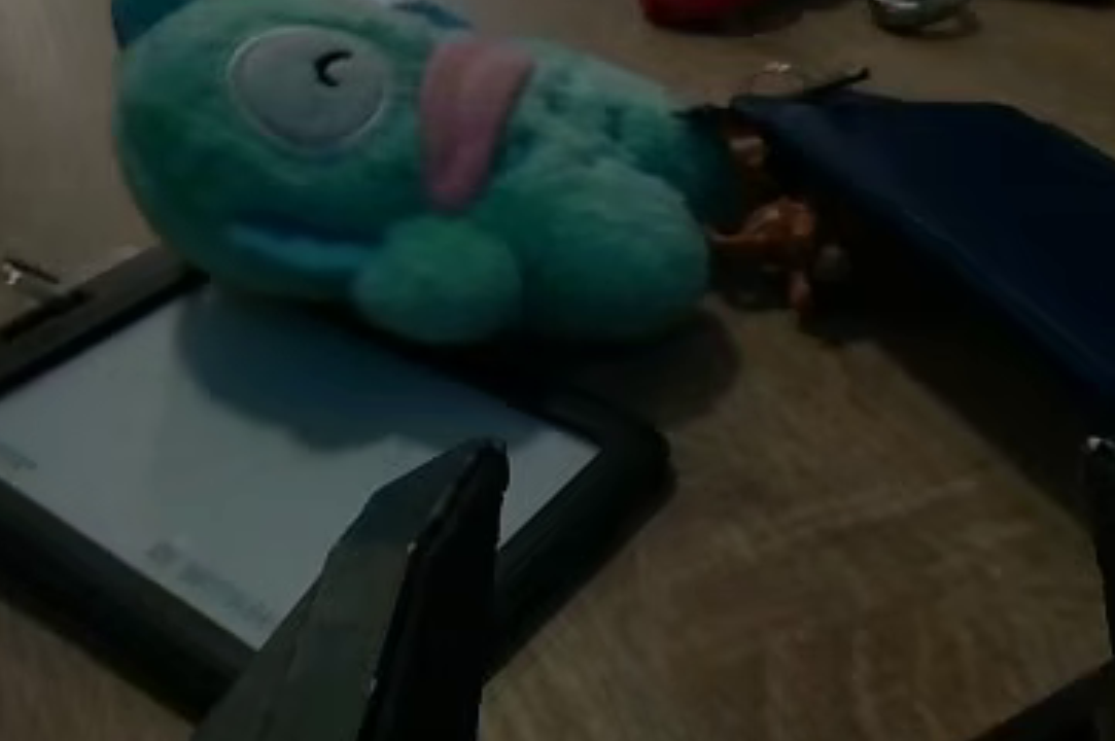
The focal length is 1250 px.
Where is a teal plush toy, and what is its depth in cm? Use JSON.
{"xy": [412, 165], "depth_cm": 19.1}
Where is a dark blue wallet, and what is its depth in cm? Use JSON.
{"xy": [1088, 270], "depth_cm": 19.3}
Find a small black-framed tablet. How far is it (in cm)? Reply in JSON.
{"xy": [242, 458], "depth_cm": 17.9}
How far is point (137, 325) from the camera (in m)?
0.205
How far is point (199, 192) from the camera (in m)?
0.184
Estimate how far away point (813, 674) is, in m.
0.154
